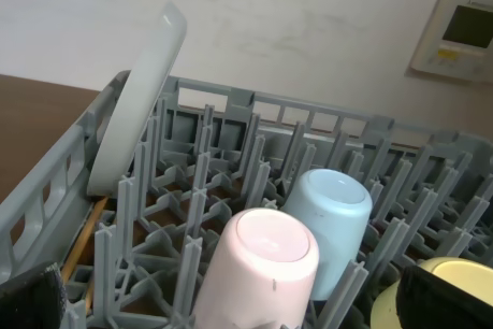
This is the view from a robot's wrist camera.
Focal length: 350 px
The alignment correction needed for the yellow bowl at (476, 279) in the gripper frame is 16 cm to the right and 10 cm down.
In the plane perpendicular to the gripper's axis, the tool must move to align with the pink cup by 1 cm to the right and 7 cm down.
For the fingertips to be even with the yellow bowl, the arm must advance 10 cm.
